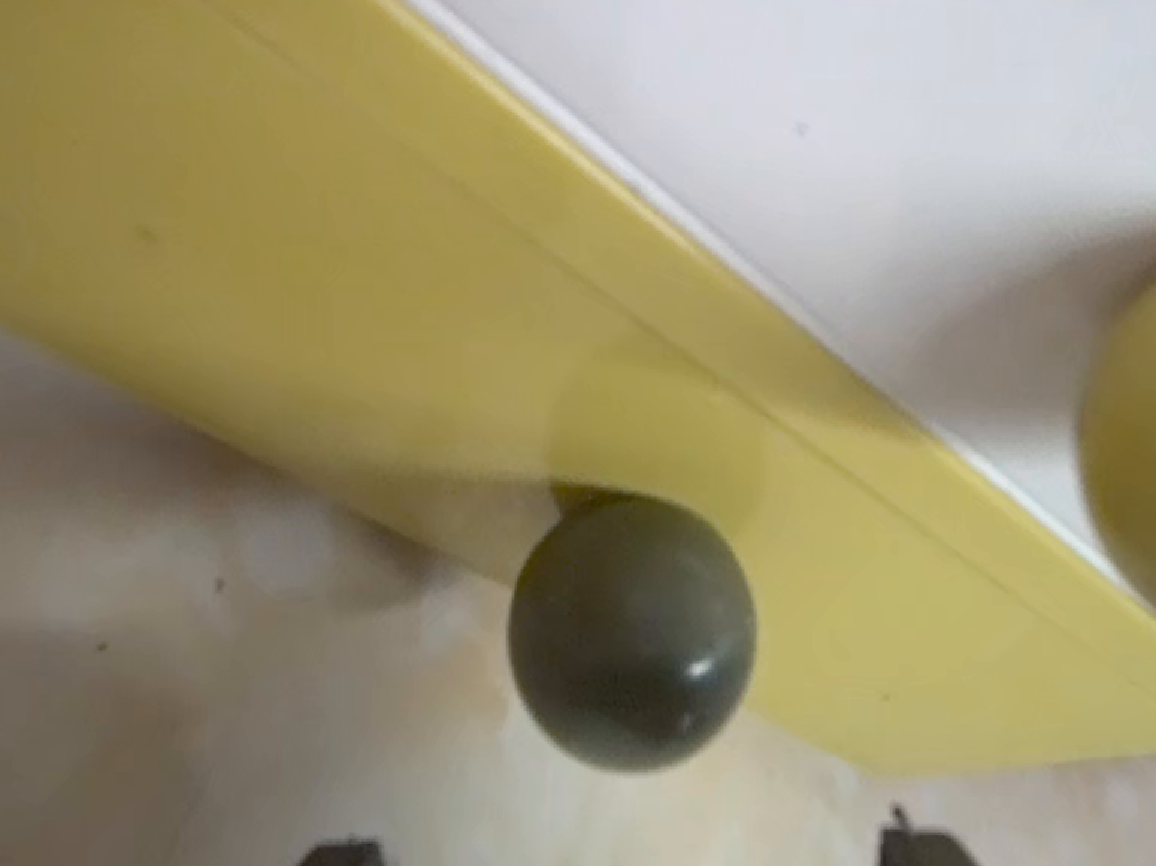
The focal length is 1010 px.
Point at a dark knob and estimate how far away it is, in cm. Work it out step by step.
Position in the image: (632, 656)
Opposite edges: (507, 620), (755, 647)
Apparent size = sqrt((755 - 507)**2 + (647 - 620)**2) = 249 px
Real size ~ 2.6 cm
Distance from the camera = focal length * real size / apparent size = 1010 * 2.6 / 249 = 10.5 cm
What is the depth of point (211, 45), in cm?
7.1
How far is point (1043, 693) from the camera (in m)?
0.137
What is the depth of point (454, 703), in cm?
13.4
